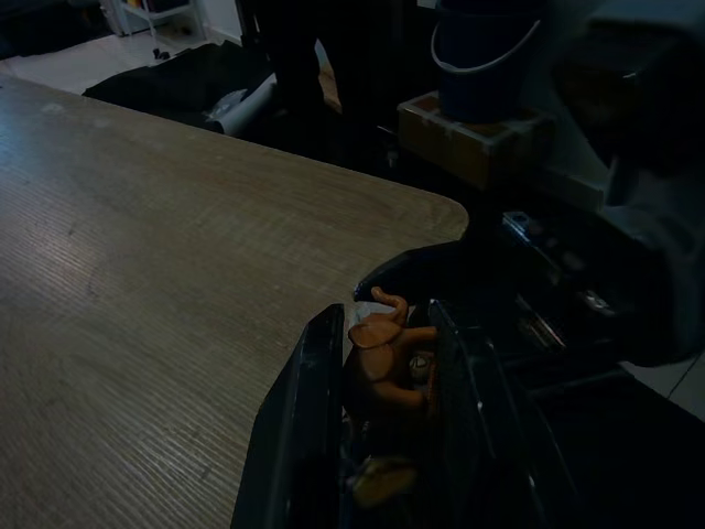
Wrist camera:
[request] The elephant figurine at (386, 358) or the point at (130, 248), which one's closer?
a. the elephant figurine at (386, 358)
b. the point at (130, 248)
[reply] a
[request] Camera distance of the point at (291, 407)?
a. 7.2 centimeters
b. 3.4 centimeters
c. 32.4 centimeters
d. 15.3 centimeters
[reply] a
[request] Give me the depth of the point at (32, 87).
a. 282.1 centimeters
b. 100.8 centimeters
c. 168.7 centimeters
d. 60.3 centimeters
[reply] d
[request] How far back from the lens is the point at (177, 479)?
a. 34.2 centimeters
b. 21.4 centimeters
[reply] b
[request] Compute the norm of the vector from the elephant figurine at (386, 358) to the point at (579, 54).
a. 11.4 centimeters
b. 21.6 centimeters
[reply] a
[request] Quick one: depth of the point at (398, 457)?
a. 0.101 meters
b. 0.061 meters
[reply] a
